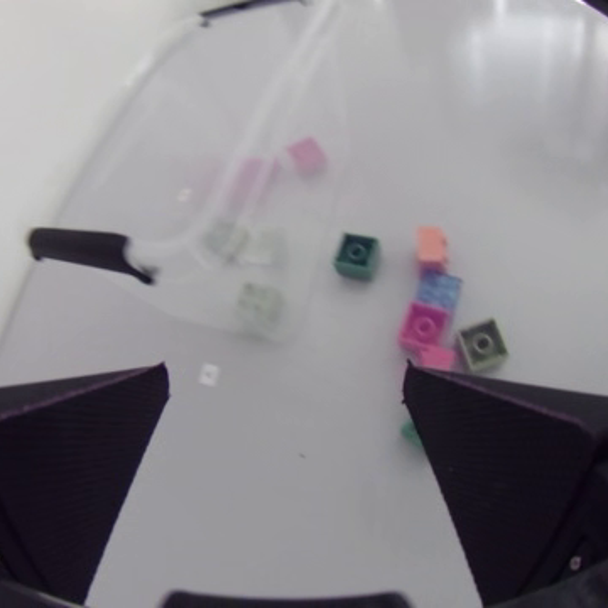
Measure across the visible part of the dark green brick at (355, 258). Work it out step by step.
Actual size ~ 4.0 cm
Endpoints: (352, 279), (360, 234)
Size in pixels = sqrt((360 - 352)**2 + (279 - 234)**2) = 46 px
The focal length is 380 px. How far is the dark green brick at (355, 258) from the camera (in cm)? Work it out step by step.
Distance from the camera = focal length * actual size / size in pixels = 380 * 4.0 / 46 = 33.0 cm
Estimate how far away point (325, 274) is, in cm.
33.7
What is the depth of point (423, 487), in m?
0.227
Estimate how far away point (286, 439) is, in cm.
27.7
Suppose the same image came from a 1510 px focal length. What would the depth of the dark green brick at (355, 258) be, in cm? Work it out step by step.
Distance from the camera = focal length * actual size / size in pixels = 1510 * 4.0 / 46 = 131.3 cm
